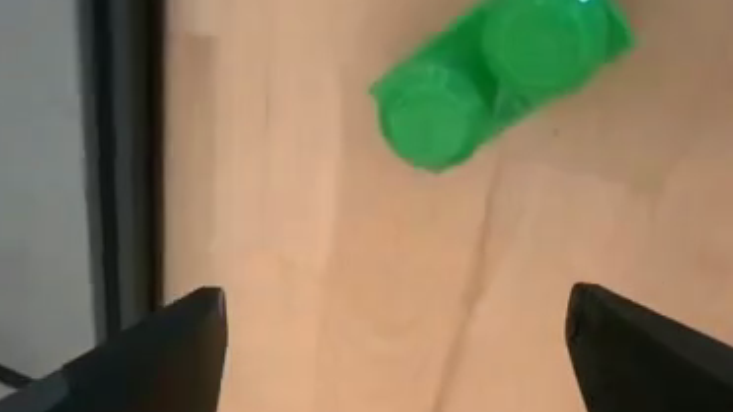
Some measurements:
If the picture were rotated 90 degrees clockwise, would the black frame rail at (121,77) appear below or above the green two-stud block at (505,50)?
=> above
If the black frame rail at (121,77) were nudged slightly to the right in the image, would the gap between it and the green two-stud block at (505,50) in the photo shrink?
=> yes
